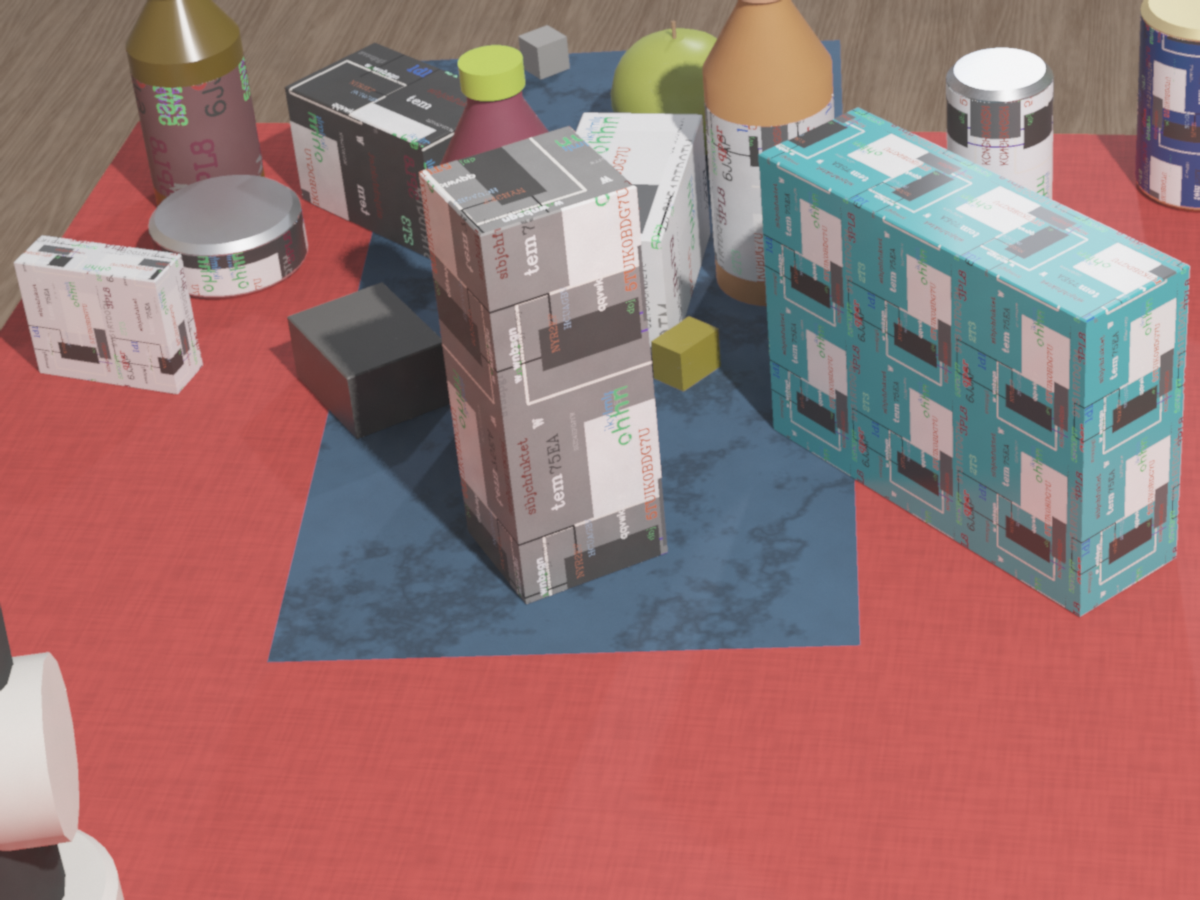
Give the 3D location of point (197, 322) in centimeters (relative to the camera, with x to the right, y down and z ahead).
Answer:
(-21.9, -6.9, 149.1)

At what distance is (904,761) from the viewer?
1152 millimetres

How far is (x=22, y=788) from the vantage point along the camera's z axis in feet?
3.306

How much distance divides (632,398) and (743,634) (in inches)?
4.60

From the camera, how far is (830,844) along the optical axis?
1115mm

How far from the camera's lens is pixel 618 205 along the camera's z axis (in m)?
1.173

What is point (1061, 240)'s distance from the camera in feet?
3.887

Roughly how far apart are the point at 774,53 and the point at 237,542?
363 millimetres

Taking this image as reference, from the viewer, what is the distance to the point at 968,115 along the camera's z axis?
53.57 inches

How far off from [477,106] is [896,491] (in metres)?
0.267

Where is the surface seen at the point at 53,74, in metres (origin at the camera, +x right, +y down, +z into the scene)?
(-0.671, -0.461, 3.369)

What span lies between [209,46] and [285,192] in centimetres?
9.1

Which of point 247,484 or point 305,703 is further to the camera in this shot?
point 247,484

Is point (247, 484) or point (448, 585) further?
point (247, 484)

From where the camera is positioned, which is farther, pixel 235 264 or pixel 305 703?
pixel 235 264

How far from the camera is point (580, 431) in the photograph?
1224 millimetres

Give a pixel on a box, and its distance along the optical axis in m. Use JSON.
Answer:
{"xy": [369, 359], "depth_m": 1.374}

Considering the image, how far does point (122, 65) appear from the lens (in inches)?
132.84
